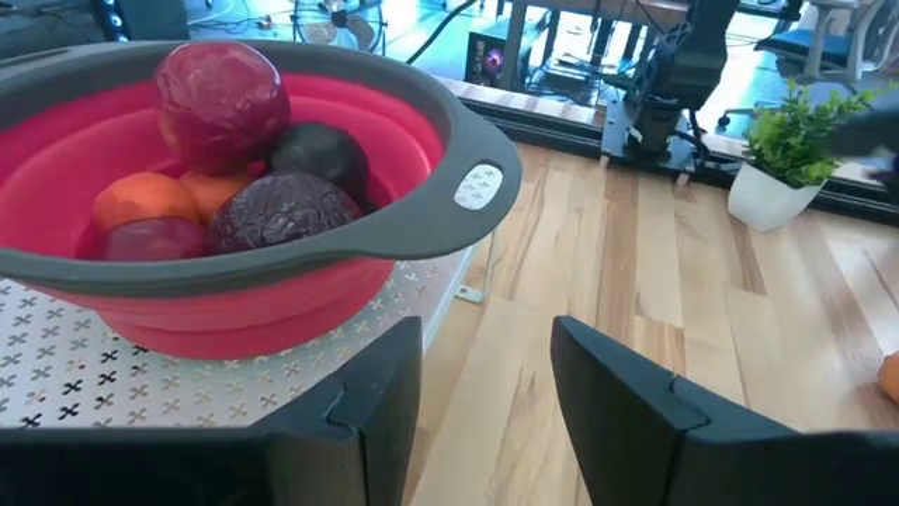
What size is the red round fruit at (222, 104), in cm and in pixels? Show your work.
True size ≈ 5.8 cm
Opposite edges: (220, 42), (226, 174)
Size in the image = sqrt((226 - 220)^2 + (174 - 42)^2) = 132 px
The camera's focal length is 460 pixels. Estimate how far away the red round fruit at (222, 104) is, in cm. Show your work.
Distance = focal length * true size / size in the image = 460 * 5.8 / 132 = 20.2 cm
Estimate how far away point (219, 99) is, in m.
0.20
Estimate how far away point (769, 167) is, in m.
0.50
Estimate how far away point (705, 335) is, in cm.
40.9
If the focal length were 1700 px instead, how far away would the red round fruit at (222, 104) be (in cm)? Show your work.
Distance = focal length * true size / size in the image = 1700 * 5.8 / 132 = 74.7 cm
